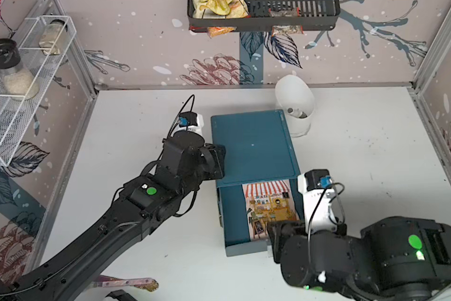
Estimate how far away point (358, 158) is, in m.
1.075
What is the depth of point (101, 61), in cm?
119.2
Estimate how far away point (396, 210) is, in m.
0.936
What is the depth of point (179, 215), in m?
0.634
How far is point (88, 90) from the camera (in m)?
1.240
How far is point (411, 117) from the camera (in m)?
1.142
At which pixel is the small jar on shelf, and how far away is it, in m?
(50, 43), 0.843 m
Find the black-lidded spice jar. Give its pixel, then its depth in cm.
(19, 83), 74.1 cm
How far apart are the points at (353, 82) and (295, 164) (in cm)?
64.1
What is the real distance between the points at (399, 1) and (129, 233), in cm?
100.3
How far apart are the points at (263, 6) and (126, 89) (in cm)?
58.3
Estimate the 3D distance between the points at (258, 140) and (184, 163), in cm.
26.2
